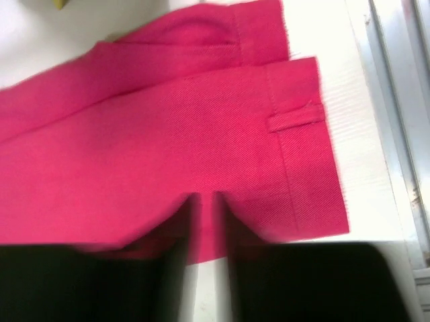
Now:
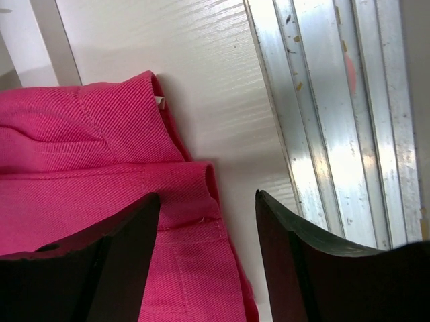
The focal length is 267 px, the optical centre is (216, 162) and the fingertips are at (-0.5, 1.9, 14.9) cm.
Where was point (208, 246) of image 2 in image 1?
[310, 125]
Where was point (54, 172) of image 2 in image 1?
[193, 73]
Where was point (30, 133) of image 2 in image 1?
[181, 43]
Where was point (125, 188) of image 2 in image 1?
[250, 81]
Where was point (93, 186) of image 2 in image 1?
[224, 80]
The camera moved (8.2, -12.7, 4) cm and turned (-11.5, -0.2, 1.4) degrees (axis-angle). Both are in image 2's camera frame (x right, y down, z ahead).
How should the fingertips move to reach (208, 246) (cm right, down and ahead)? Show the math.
In image 1: (310, 125)
Lens distortion: small
Without the rotation = (310, 125) rotated by (11.5, 0.2, -1.4) degrees = (314, 65)
Shift in y = 65 - 246 = -181 px
Pixels from centre = 65 - 162 = -97 px
Depth = (focal length · move down - pixels from centre · move ahead) / shift = (267 · (-12.7) - (-97) · 4) / (-181) = (-3390.9 - (-388)) / (-181) = -3002.9 / (-181) = 16.6 cm
Right of the camera = (x - centre x) · depth / focal length = (208 - 216) · 16.6 / 267 = -0.5 cm
Down from the camera = (y - centre y) · depth / focal length = (246 - 162) · 16.6 / 267 = 5.2 cm
From the fingertips = (right, down, depth) - fingertips = (-0.5, 5.2, 16.6) - (-0.5, 1.9, 14.9) = (0.0, 3.3, 1.7) cm
Between the fingers? no
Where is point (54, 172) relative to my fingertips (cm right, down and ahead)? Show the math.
In image 1: (193, 73)
Lens distortion: small
Without the rotation = (193, 73) rotated by (11.5, 0.2, -1.4) degrees = (189, 9)
Shift in y = 9 - 172 = -163 px
Pixels from centre = 9 - 162 = -153 px
Depth = (focal length · move down - pixels from centre · move ahead) / shift = (267 · (-12.7) - (-153) · 4) / (-163) = (-3390.9 - (-612)) / (-163) = -2778.9 / (-163) = 17.0 cm
Right of the camera = (x - centre x) · depth / focal length = (54 - 216) · 17.0 / 267 = -10.3 cm
Down from the camera = (y - centre y) · depth / focal length = (172 - 162) · 17.0 / 267 = 0.6 cm
From the fingertips = (right, down, depth) - fingertips = (-10.3, 0.6, 17.0) - (-0.5, 1.9, 14.9) = (-9.8, -1.3, 2.1) cm
Between the fingers? no
